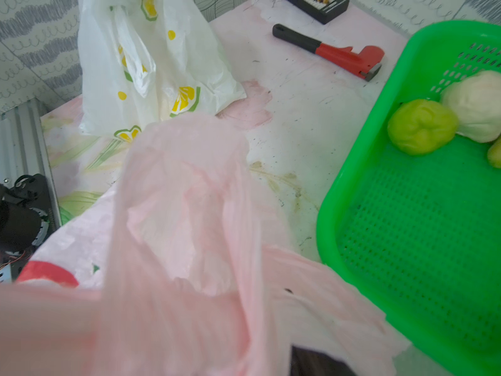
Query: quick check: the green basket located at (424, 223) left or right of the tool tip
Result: right
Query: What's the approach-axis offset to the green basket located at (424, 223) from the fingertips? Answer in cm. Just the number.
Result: 16.5
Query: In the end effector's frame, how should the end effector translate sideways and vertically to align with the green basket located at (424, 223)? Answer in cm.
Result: right 25.6 / down 7.9
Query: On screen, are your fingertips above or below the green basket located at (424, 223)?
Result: below
